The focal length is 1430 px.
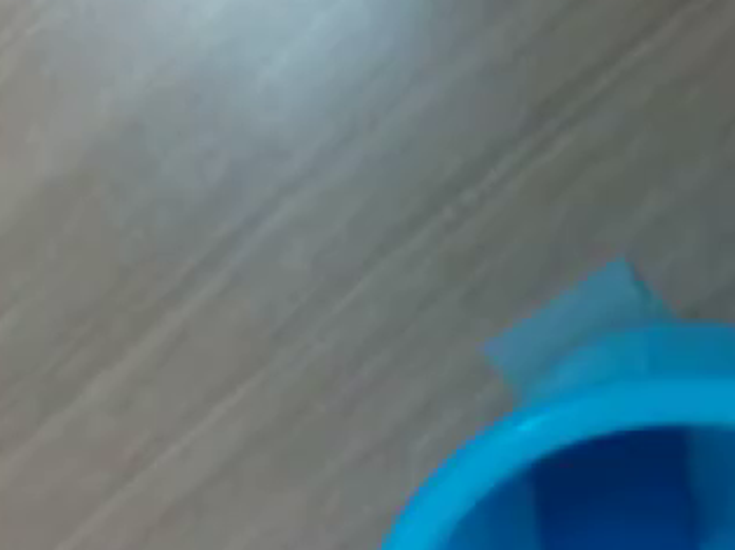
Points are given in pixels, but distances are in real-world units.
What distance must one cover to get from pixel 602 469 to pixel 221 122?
100 mm

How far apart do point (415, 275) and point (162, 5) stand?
0.236 feet

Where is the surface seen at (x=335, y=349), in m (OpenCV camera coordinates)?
(-0.006, 0.015, 0.284)

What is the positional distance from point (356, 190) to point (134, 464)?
0.075 metres

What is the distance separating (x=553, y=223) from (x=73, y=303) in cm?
10.0

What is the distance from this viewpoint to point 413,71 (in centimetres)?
27.0

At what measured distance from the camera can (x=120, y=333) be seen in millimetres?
294

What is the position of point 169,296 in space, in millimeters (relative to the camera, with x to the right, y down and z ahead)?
(-40, 4, 290)

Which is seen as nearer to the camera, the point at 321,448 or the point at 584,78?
the point at 584,78

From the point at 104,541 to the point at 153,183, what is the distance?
0.077m

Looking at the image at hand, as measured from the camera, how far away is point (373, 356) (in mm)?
283

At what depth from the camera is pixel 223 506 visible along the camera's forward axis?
0.296 m

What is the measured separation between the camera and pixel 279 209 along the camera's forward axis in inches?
11.07

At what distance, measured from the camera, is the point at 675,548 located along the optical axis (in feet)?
0.804

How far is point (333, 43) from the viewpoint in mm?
272

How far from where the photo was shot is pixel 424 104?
270mm

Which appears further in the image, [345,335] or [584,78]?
[345,335]

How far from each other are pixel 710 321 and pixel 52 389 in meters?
0.134

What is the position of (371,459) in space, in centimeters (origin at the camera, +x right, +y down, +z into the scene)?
(0.1, 3.7, 28.7)

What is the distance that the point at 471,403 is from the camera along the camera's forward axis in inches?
11.04

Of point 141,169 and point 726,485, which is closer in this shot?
point 726,485
